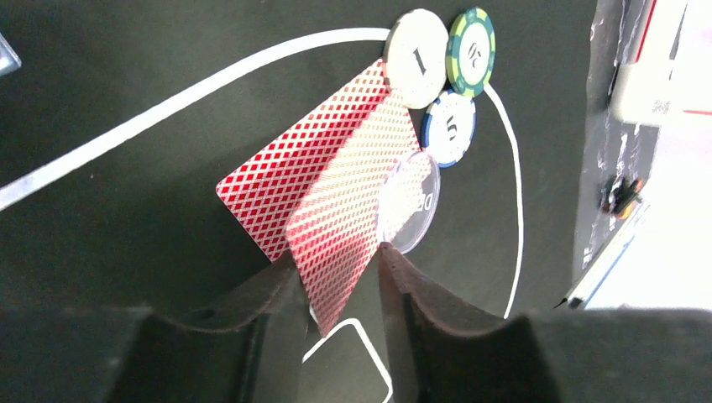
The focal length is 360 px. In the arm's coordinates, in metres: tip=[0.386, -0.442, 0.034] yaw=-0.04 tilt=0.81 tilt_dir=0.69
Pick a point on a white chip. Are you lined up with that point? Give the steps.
White chip: at (416, 59)
Going straight down, the gripper lands at: (343, 248)
Offset right in the image ≈ 0.044 m
Offset up in the image ≈ 0.073 m
Image right, in the arm's axes = (cos(yaw), sin(yaw)) = (cos(-0.04), sin(-0.04)) = (0.999, -0.040)
Image up, in the arm's axes = (-sin(yaw), cos(yaw)) = (0.040, 0.999)
Move = offset right * image right + offset up * image up = 0.044 * (0.999, -0.040) + 0.073 * (0.040, 0.999) = (0.047, 0.071) m
Target = tip + move = (0.386, -0.442) + (0.047, 0.071) = (0.433, -0.371) m
Distance to move = sqrt(0.047^2 + 0.071^2) = 0.085 m
Lined up (within 0.02 m)? 0.085 >= 0.02, so no
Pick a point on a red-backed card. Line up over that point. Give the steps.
Red-backed card: at (340, 210)
Going straight down, the gripper lands at: (343, 248)
Offset right in the image ≈ -0.003 m
Offset up in the image ≈ 0.018 m
Image right, in the arm's axes = (cos(yaw), sin(yaw)) = (cos(-0.04), sin(-0.04)) = (0.999, -0.040)
Image up, in the arm's axes = (-sin(yaw), cos(yaw)) = (0.040, 0.999)
Move = offset right * image right + offset up * image up = -0.003 * (0.999, -0.040) + 0.018 * (0.040, 0.999) = (-0.002, 0.018) m
Target = tip + move = (0.386, -0.442) + (-0.002, 0.018) = (0.384, -0.424) m
Distance to move = sqrt((-0.002)^2 + 0.018^2) = 0.018 m
Lined up already (within 0.02 m)? 0.018 < 0.02, so yes
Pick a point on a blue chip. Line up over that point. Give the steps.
Blue chip: at (449, 126)
Going straight down, the gripper lands at: (343, 248)
Offset right in the image ≈ 0.072 m
Offset up in the image ≈ 0.042 m
Image right, in the arm's axes = (cos(yaw), sin(yaw)) = (cos(-0.04), sin(-0.04)) = (0.999, -0.040)
Image up, in the arm's axes = (-sin(yaw), cos(yaw)) = (0.040, 0.999)
Move = offset right * image right + offset up * image up = 0.072 * (0.999, -0.040) + 0.042 * (0.040, 0.999) = (0.074, 0.039) m
Target = tip + move = (0.386, -0.442) + (0.074, 0.039) = (0.460, -0.403) m
Distance to move = sqrt(0.074^2 + 0.039^2) = 0.084 m
Lined up already (within 0.02 m)? 0.084 >= 0.02, so no
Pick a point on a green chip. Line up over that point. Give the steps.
Green chip: at (472, 50)
Going straight down, the gripper lands at: (343, 248)
Offset right in the image ≈ 0.080 m
Offset up in the image ≈ 0.077 m
Image right, in the arm's axes = (cos(yaw), sin(yaw)) = (cos(-0.04), sin(-0.04)) = (0.999, -0.040)
Image up, in the arm's axes = (-sin(yaw), cos(yaw)) = (0.040, 0.999)
Move = offset right * image right + offset up * image up = 0.080 * (0.999, -0.040) + 0.077 * (0.040, 0.999) = (0.083, 0.074) m
Target = tip + move = (0.386, -0.442) + (0.083, 0.074) = (0.469, -0.368) m
Distance to move = sqrt(0.083^2 + 0.074^2) = 0.111 m
Lined up already (within 0.02 m)? 0.111 >= 0.02, so no
